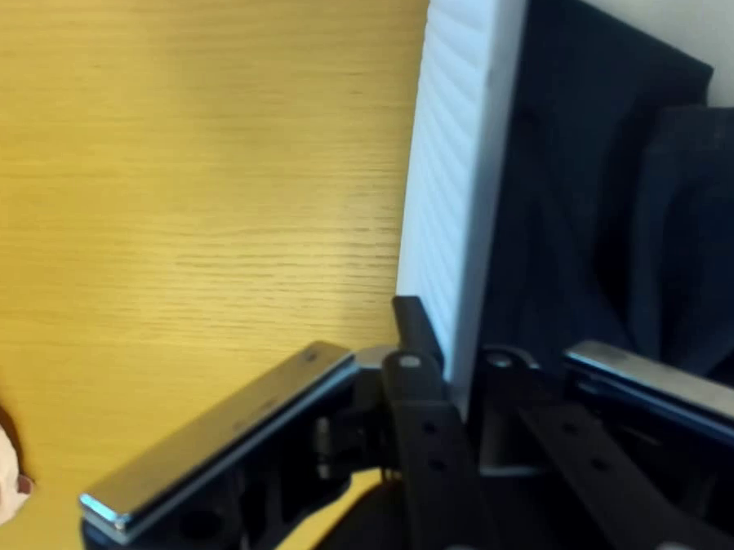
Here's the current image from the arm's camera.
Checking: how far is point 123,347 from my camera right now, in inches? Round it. around 14 inches
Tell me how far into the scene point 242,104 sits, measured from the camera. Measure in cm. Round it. around 28 centimetres
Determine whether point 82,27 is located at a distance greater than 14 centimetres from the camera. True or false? true
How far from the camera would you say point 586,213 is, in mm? around 278 millimetres
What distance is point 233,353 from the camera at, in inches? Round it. around 14 inches
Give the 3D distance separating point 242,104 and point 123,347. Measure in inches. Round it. around 7 inches
